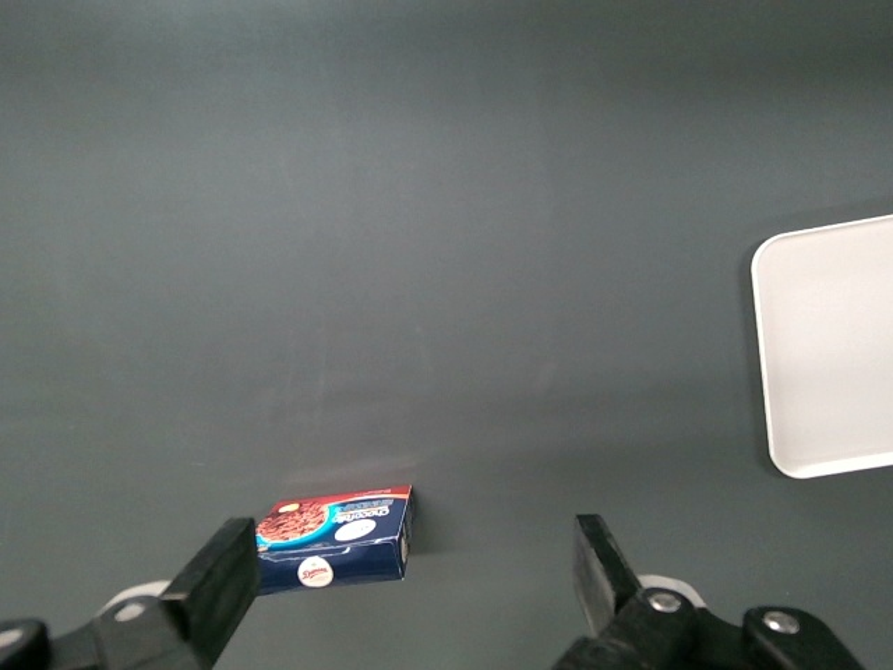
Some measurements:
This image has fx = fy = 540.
Query: side-to-side offset of the cookie box near (335, 538) from fingertips
[millimetres] Digits only. Positive means right.
Result: -83
Query: To point directly at the cookie box near (335, 538), which way does the arm need to shift in the wrist camera view, upward or downward?
Result: down
Query: Advance the TCP 700 mm along its approach direction: would it remain short of the cookie box near (335, 538)? Write 1 for yes and 0 for no.
Result: 0
